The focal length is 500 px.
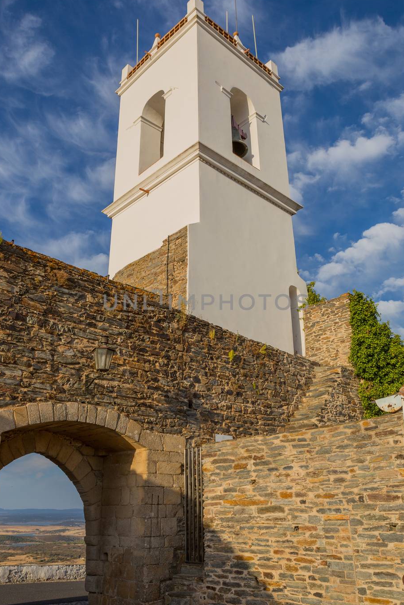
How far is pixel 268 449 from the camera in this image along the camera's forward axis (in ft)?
20.7

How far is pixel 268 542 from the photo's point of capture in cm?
594

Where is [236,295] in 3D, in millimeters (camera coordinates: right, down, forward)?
(837, -181, 12222)

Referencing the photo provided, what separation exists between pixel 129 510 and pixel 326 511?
2717 millimetres

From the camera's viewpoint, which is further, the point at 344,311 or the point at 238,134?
the point at 238,134

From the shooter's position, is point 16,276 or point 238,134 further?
point 238,134

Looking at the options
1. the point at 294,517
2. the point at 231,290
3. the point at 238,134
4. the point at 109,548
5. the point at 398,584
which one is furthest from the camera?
the point at 238,134

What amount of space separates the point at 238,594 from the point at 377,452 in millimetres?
2468

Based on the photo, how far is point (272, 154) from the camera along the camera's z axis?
15.5m

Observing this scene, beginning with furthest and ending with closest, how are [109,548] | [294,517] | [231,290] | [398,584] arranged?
1. [231,290]
2. [109,548]
3. [294,517]
4. [398,584]

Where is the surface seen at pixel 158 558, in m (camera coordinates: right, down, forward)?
(-0.57, 3.35, 6.55)

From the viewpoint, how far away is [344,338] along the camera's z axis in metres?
12.2

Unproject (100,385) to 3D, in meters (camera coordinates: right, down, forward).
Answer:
(-1.35, 1.09, 6.66)

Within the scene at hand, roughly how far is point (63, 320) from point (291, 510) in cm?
365

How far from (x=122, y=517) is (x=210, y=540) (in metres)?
1.25

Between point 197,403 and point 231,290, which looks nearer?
point 197,403

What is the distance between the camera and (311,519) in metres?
5.59

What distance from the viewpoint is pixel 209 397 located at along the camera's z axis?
26.7 ft

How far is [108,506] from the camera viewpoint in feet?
23.5

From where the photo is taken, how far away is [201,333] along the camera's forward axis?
8.39 meters

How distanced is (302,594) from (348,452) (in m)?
1.60

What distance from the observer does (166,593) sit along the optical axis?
254 inches

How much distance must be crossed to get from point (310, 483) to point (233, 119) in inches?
509
